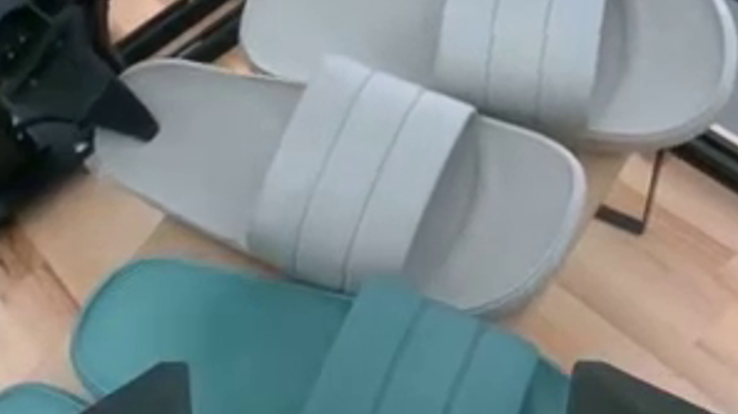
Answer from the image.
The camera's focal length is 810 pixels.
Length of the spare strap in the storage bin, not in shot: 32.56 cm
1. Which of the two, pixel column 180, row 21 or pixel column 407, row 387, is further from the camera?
pixel column 180, row 21
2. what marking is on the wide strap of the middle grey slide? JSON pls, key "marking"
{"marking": "two parallel grooved lines dividing the strap into three bands"}
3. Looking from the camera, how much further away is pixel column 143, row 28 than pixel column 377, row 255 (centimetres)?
The gap is 39.7 cm.
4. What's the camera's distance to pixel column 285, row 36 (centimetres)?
Its depth is about 44.6 cm.
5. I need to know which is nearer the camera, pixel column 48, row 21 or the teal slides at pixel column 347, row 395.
Going with the teal slides at pixel column 347, row 395.
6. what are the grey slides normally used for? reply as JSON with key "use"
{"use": "wearing on the feet as casual slip-on footwear"}
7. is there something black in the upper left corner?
Yes, there's a black object in the upper left corner.
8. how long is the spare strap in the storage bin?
The spare strap is 32.56 cm long.
